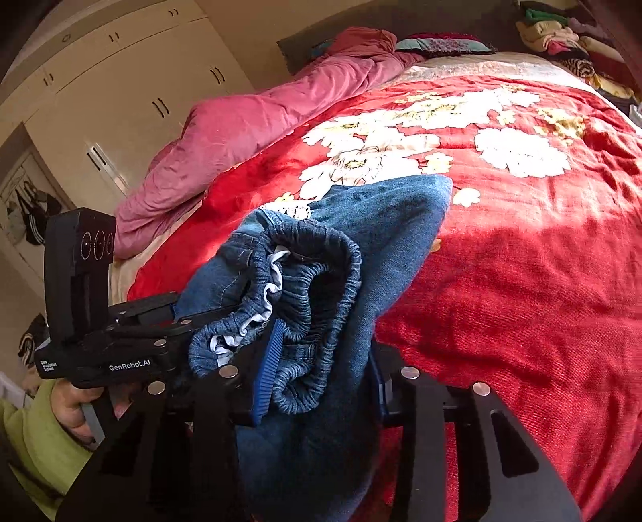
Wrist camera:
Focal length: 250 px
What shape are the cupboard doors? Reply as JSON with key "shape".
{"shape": "rectangular"}
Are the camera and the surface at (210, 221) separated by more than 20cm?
Yep.
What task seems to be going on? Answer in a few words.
Handling or folding laundry
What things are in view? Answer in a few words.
Bed, denim garment, pink blanket, gripper, cupboards, folded clothes
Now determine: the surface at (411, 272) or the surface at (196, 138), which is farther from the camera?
The surface at (196, 138).
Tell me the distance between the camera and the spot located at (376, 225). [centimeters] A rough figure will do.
~14cm.
